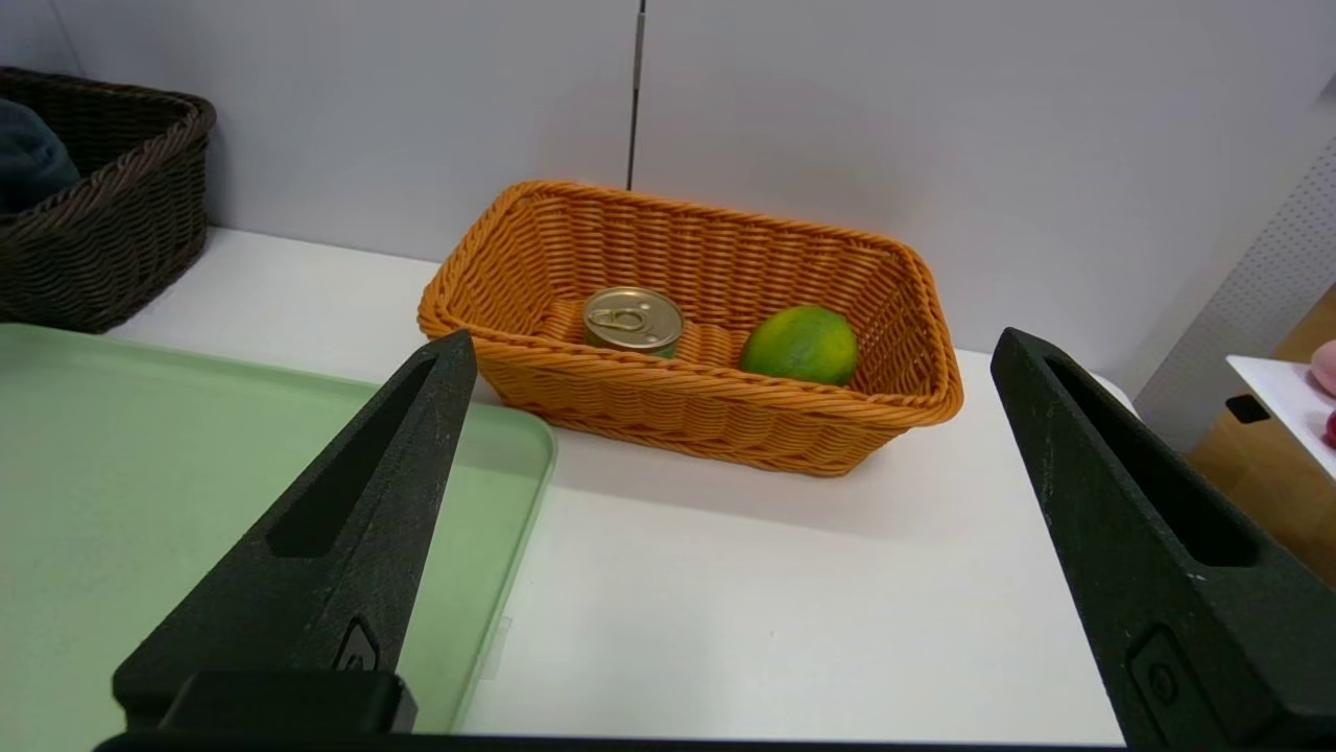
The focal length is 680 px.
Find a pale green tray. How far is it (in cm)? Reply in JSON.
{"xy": [160, 440], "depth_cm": 39.1}
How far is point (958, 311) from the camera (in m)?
0.535
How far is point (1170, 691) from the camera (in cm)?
7.8
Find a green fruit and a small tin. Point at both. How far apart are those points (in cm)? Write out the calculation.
Green fruit: pixel (800, 346), depth: about 40.7 cm
Small tin: pixel (633, 316), depth: about 44.7 cm
Offset in the image plane: about 10.4 cm
Depth offset = 44.7 - 40.7 = 4.0 cm
Distance = sqrt(offset in the image plane^2 + depth offset^2) = sqrt(10.4^2 + 4.0^2) = 11.1 cm
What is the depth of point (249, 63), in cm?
46.9
